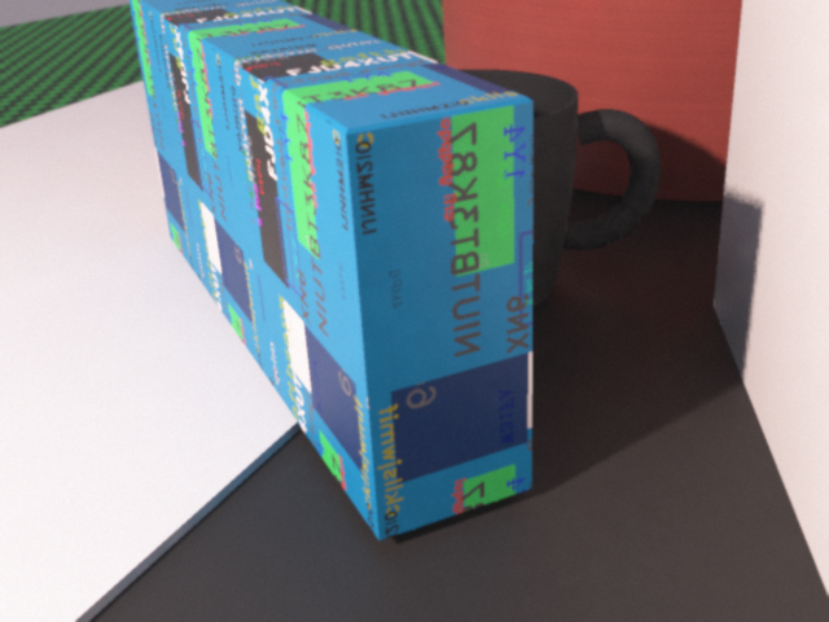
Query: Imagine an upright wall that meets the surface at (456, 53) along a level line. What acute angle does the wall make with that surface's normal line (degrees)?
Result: 88
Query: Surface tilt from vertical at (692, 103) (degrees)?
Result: 1
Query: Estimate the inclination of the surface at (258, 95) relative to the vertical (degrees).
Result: 0
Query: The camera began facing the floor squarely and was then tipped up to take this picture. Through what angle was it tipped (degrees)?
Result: 64
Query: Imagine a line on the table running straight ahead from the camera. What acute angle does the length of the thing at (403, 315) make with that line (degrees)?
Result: 24
